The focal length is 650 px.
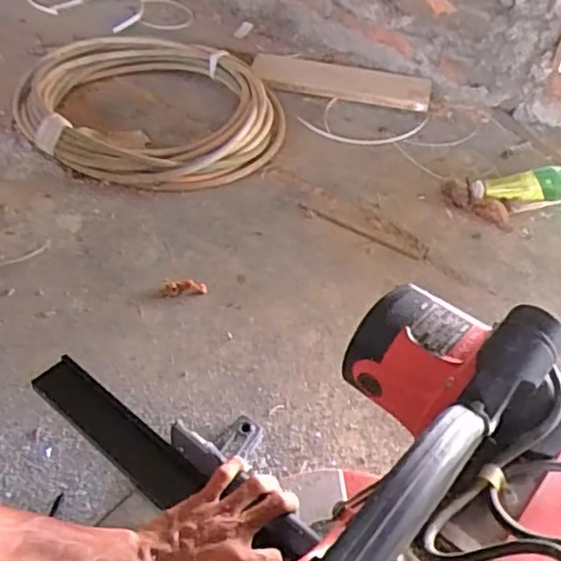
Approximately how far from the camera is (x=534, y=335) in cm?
42.8

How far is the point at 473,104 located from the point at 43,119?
0.78 metres

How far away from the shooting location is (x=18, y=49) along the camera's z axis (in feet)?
4.20

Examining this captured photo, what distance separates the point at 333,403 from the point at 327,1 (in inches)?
34.44

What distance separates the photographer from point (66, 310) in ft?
2.77

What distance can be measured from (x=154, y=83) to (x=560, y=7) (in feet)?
2.38

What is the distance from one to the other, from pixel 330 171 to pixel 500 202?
27.3cm

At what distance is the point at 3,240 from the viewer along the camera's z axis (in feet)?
3.02

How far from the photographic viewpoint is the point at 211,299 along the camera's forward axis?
88.0 cm

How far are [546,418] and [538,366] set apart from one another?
2.18 inches

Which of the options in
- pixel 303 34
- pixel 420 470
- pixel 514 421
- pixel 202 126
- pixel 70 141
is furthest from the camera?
pixel 303 34

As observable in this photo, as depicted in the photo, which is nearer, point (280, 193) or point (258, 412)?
point (258, 412)

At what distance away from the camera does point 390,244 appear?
0.97m

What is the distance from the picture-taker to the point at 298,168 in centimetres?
108.2

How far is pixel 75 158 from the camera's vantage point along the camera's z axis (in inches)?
40.95

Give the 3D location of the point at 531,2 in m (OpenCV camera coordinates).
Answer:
(0.418, -0.462, 1.099)

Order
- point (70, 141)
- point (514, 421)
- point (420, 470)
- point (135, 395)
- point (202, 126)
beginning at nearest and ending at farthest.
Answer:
1. point (420, 470)
2. point (514, 421)
3. point (135, 395)
4. point (70, 141)
5. point (202, 126)

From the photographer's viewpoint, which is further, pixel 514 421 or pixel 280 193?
pixel 280 193

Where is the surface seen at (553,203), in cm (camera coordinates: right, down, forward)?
(43.6, -12.3, 105.0)

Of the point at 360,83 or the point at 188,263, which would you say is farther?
the point at 360,83

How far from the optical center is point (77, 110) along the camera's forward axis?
1173mm

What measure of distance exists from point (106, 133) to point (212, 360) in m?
0.52

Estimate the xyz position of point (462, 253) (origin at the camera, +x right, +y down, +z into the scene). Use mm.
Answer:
(269, -40, 972)
